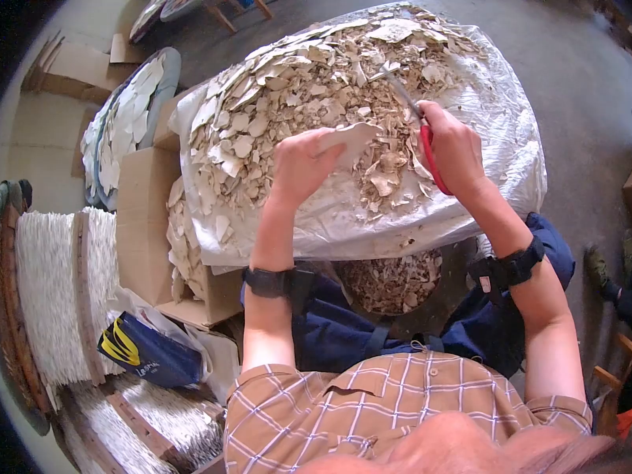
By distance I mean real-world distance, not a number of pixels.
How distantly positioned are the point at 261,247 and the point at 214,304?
42.0 centimetres

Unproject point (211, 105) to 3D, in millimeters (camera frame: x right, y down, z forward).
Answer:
(-300, -371, 566)

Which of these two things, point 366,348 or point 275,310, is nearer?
point 275,310

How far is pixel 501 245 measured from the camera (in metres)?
0.21

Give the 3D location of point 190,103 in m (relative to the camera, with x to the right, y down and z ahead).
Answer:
(-0.411, -0.432, 0.622)

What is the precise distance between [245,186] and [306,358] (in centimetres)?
39.1

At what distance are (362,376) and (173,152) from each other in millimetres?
1016

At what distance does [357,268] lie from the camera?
69.0 centimetres

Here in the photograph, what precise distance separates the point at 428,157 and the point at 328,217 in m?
0.26

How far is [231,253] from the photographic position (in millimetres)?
566

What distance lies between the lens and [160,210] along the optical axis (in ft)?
2.59

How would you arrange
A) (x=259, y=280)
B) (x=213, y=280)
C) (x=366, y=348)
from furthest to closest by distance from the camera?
(x=213, y=280) → (x=366, y=348) → (x=259, y=280)

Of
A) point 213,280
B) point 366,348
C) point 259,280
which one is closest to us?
point 259,280

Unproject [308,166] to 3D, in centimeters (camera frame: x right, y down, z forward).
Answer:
(-1.0, -8.1, 27.0)

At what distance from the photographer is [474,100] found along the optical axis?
1.147 ft

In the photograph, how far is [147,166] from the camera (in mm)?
732

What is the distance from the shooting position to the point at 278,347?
30.1 centimetres

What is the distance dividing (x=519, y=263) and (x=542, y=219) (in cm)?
19.5

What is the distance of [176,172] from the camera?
0.84 metres

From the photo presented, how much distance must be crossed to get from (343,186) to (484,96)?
359mm

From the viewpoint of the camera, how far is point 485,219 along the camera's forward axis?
21.9cm
